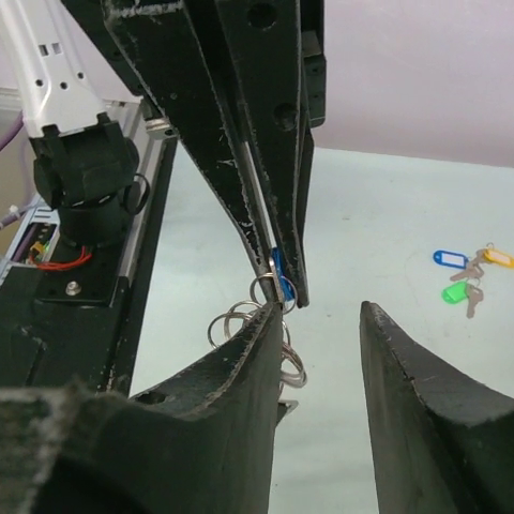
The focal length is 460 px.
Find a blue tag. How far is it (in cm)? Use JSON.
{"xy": [450, 259], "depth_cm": 61.5}
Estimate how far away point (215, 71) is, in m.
0.14
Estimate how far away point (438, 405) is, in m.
0.07
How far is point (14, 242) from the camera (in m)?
0.50
